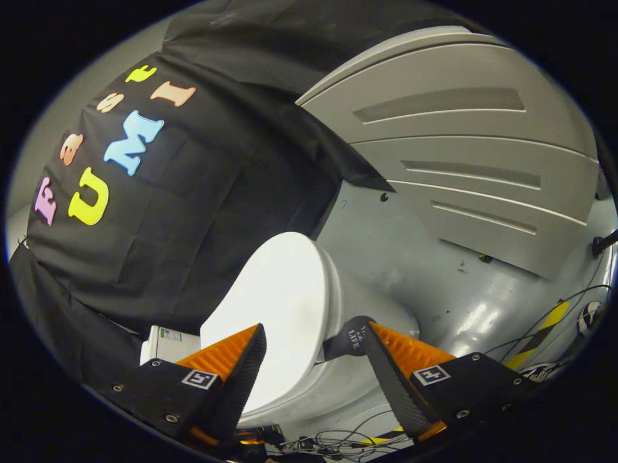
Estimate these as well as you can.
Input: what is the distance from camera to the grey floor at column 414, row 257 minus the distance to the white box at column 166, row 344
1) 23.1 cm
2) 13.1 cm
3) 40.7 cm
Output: 1)
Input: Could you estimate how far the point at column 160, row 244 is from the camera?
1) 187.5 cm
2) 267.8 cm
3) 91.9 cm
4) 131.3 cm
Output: 3)
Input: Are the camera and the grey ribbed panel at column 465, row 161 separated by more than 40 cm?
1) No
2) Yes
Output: 1)
